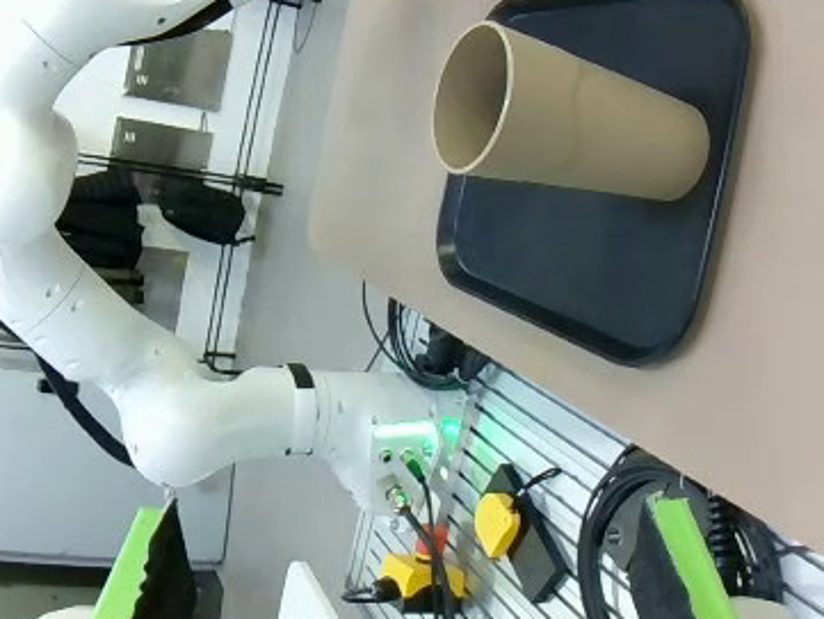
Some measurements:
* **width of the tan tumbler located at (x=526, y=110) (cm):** 7
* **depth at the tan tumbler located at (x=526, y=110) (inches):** 16
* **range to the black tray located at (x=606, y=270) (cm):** 57
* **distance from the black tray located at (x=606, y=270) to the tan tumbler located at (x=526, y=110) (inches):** 8
